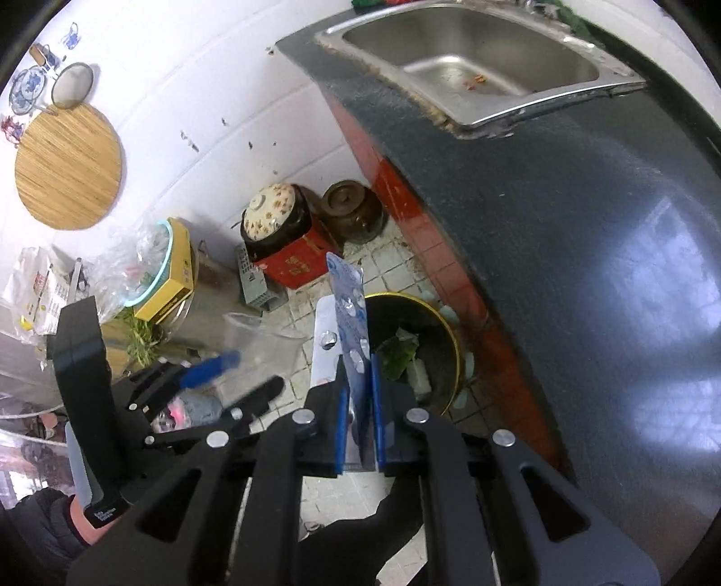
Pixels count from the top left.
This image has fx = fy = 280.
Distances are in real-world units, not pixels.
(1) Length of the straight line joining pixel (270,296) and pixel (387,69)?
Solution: 91.1 cm or so.
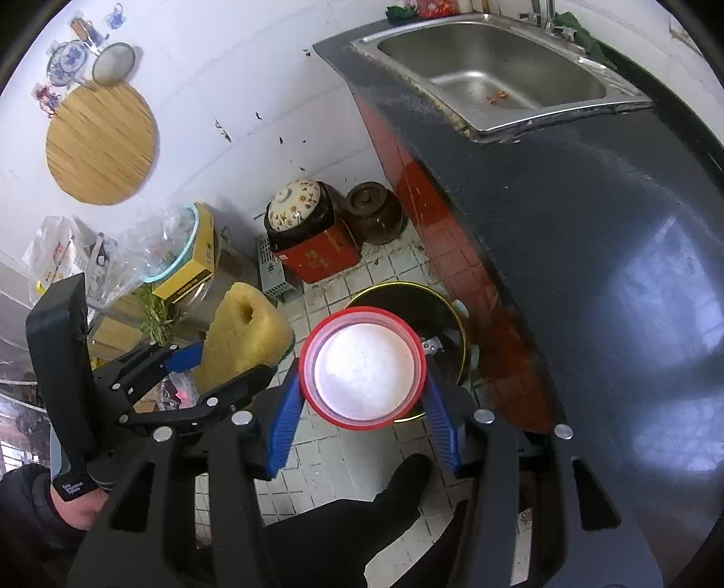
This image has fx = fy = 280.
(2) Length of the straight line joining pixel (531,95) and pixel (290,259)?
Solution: 91.0 cm or so.
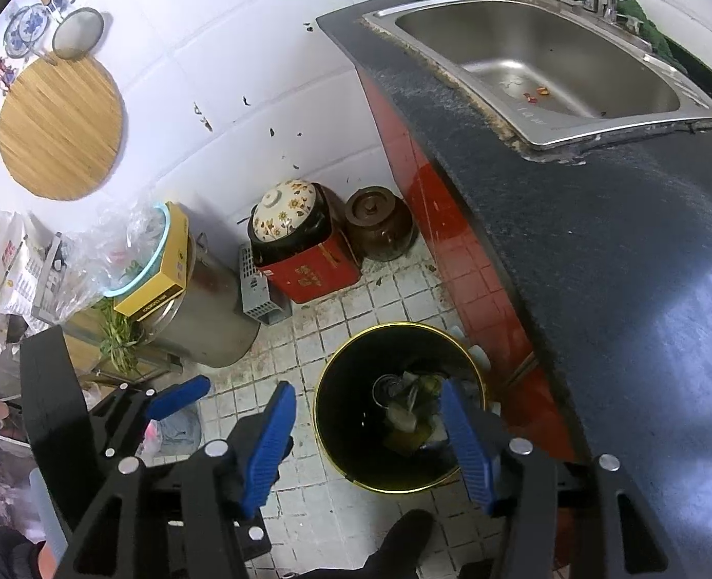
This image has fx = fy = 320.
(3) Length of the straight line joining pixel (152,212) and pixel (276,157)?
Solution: 40.3 cm or so.
